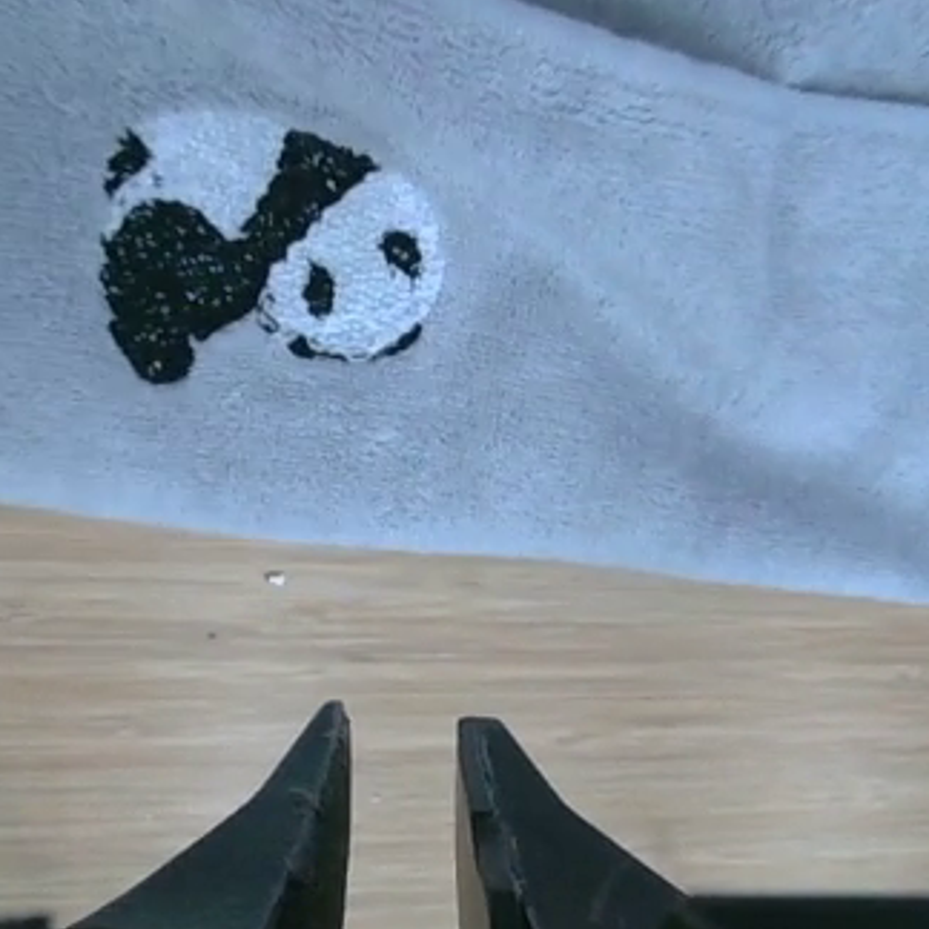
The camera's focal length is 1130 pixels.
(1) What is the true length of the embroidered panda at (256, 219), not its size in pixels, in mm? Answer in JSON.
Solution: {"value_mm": 62}
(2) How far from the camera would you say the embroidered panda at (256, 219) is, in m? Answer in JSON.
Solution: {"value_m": 0.208}
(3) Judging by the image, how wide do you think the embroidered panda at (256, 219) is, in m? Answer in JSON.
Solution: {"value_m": 0.040}
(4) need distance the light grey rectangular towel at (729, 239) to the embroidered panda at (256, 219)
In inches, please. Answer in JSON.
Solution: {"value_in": 3.7}
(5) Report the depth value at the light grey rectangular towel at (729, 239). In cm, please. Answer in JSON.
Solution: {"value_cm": 22.3}
